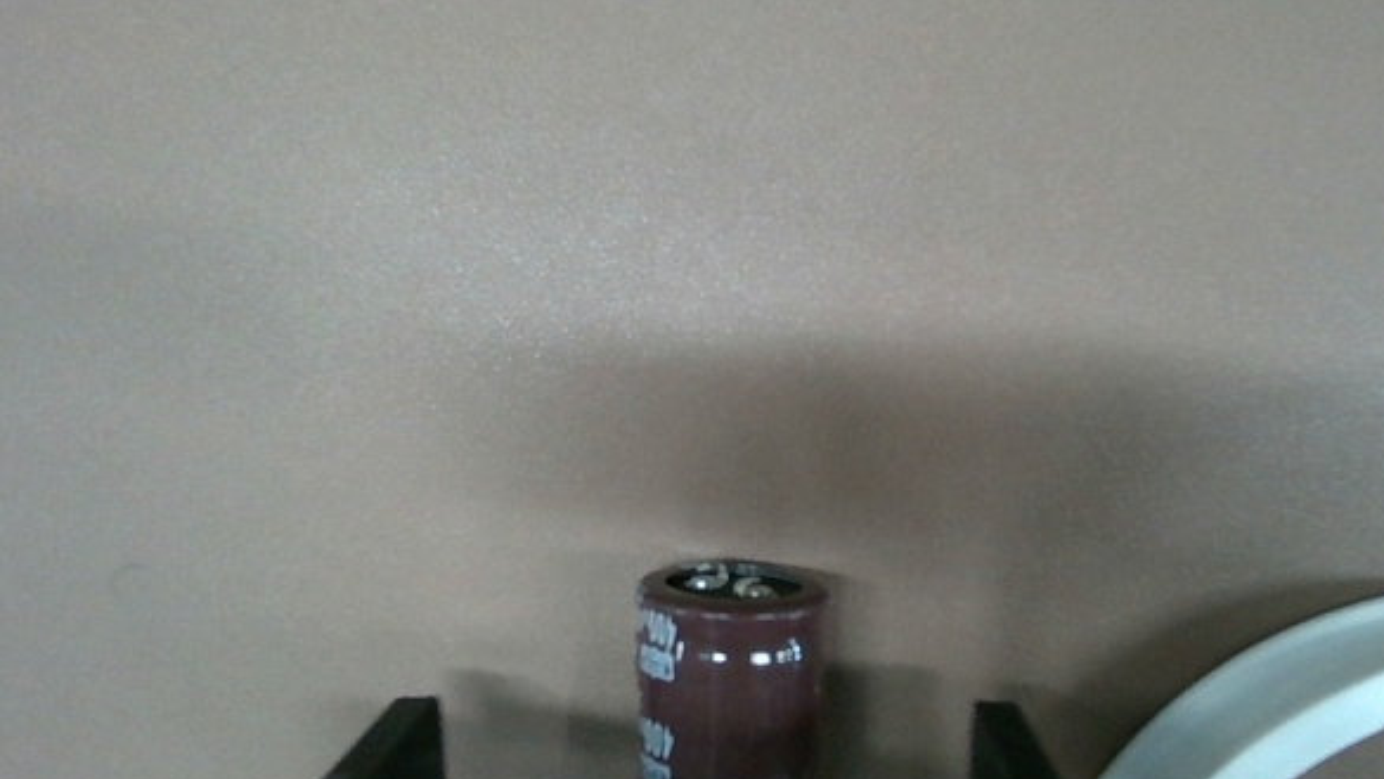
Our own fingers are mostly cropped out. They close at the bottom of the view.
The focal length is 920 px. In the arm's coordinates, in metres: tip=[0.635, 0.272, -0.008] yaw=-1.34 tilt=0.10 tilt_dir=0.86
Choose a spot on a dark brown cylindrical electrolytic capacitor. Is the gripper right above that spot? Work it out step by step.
Dark brown cylindrical electrolytic capacitor: pixel (725, 763)
Going straight down, the gripper lands at: (707, 752)
Offset right in the picture ≈ 0.006 m
Offset up in the picture ≈ 0.010 m
Picture right, in the arm's axes = (cos(yaw), sin(yaw)) = (cos(-1.34), sin(-1.34)) = (0.229, -0.973)
Picture up, in the arm's axes = (-sin(yaw), cos(yaw)) = (0.973, 0.229)
Move = offset right × picture right + offset up × picture up = 0.006 × (0.229, -0.973) + 0.010 × (0.973, 0.229) = (0.011, -0.004) m
Target = tip + move = (0.635, 0.272) + (0.011, -0.004) = (0.646, 0.268) m
Length of the move = √(0.011² + (-0.004)²) = 0.012 m
Lined up (within 0.02 m)? 0.012 < 0.02, so yes
